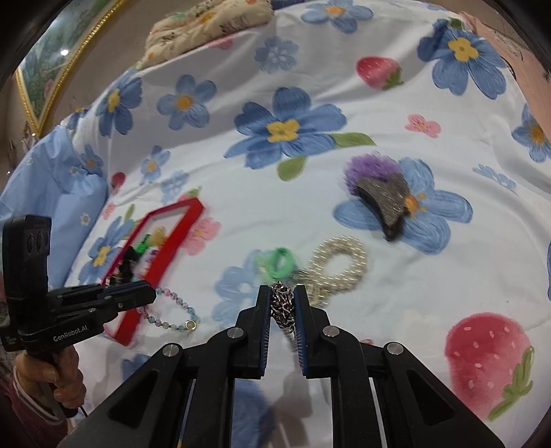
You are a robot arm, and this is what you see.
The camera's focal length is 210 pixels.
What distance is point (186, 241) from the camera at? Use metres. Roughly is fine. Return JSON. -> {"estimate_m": 0.34}
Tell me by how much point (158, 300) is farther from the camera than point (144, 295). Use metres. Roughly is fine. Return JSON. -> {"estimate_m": 0.10}
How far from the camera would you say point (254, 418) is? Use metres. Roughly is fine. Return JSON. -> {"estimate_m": 0.12}
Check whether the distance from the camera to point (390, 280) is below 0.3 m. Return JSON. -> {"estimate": true}
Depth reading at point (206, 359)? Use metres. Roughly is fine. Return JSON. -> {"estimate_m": 0.06}
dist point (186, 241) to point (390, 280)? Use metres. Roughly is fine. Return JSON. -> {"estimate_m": 0.31}
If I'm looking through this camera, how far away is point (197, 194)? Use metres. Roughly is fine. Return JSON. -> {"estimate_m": 0.41}
